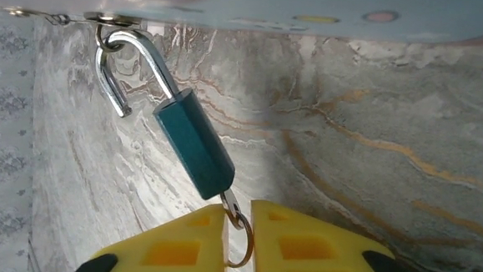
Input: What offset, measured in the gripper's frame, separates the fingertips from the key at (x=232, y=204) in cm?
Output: left: 0.2; up: 0.6; back: 0.1
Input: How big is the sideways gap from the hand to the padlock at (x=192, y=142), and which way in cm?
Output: left: 1.2
